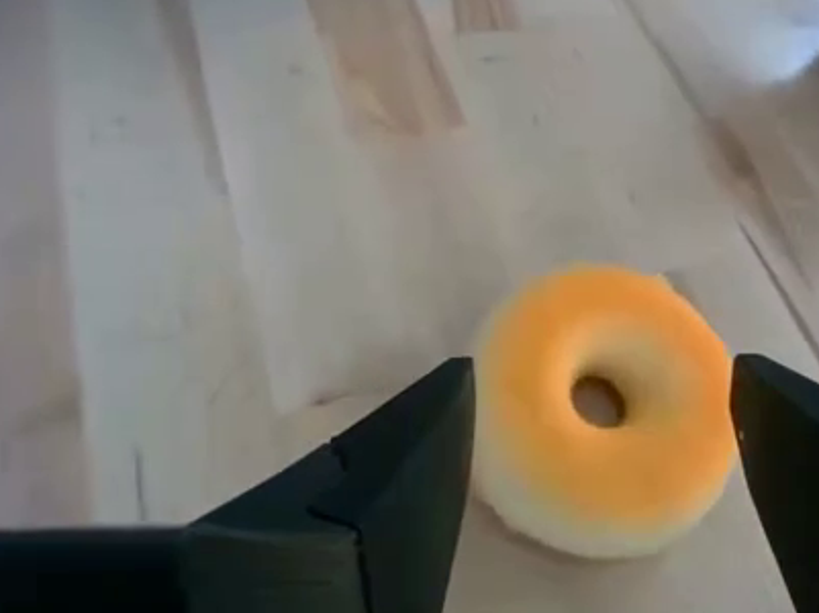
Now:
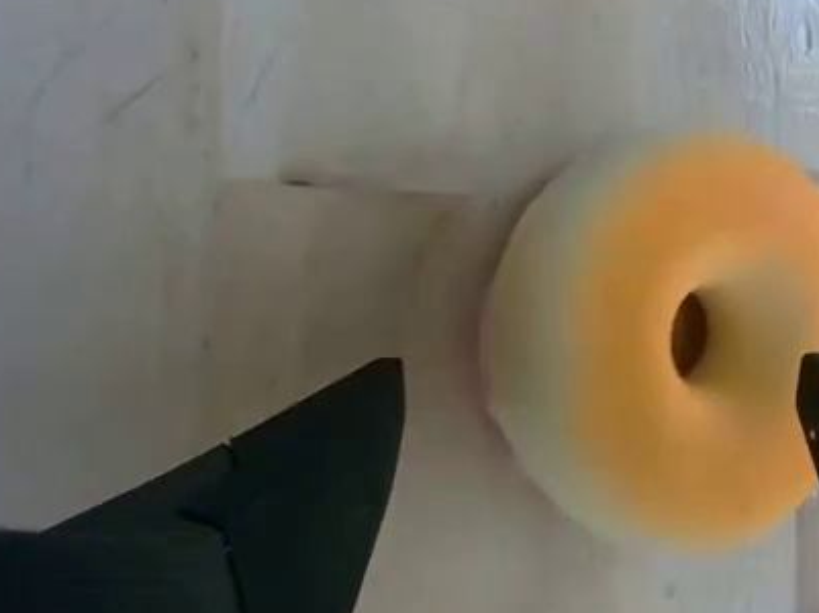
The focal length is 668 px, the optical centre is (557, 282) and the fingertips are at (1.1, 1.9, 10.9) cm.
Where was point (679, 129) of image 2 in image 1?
[541, 275]
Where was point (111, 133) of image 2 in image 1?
[211, 412]
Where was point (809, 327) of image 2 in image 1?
[674, 363]
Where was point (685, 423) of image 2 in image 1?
[599, 450]
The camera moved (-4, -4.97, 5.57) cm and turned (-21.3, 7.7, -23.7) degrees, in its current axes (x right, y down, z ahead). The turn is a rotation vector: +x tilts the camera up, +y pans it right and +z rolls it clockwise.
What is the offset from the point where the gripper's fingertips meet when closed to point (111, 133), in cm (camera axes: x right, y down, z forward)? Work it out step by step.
In image 1: (211, 412)
Lens distortion: small
Without the rotation = (211, 412) rotated by (21.3, -7.7, 23.7) degrees = (100, -24)
Disparity in y = -24 − 133 = -157 px
Pixels from centre = -24 − 282 = -306 px
Depth = (focal length × move down − pixels from centre × move ahead) ÷ disparity = (668 × (-4.97) − (-306) × 5.57) ÷ (-157) = (-3319.96 − (-1704.42)) ÷ (-157) = -1615.54 ÷ (-157) = 10.3 cm
Right of the camera = (x − centre x) × depth ÷ focal length = (111 − 557) × 10.3 ÷ 668 = -6.9 cm
Down from the camera = (y − centre y) × depth ÷ focal length = (133 − 282) × 10.3 ÷ 668 = -2.3 cm
From the fingertips = (right, down, depth) − fingertips = (-6.9, -2.3, 10.3) − (1.1, 1.9, 10.9) = (-8.0, -4.2, -0.6) cm
Between the fingers? no
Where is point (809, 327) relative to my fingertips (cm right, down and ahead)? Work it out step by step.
In image 1: (674, 363)
Lens distortion: small
Without the rotation = (674, 363) rotated by (21.3, -7.7, 23.7) degrees = (595, 141)
Disparity in x = 595 − 809 = -214 px
Pixels from centre = 595 − 557 = 38 px
Depth = (focal length × move right − pixels from centre × move ahead) ÷ disparity = (668 × (-4) − 38 × 5.57) ÷ (-214) = (-2672 − 211.66) ÷ (-214) = -2883.66 ÷ (-214) = 13.5 cm
Right of the camera = (x − centre x) × depth ÷ focal length = (809 − 557) × 13.5 ÷ 668 = 5.1 cm
Down from the camera = (y − centre y) × depth ÷ focal length = (327 − 282) × 13.5 ÷ 668 = 0.9 cm
From the fingertips = (right, down, depth) − fingertips = (5.1, 0.9, 13.5) − (1.1, 1.9, 10.9) = (4.0, -1.0, 2.6) cm
Between the fingers? no
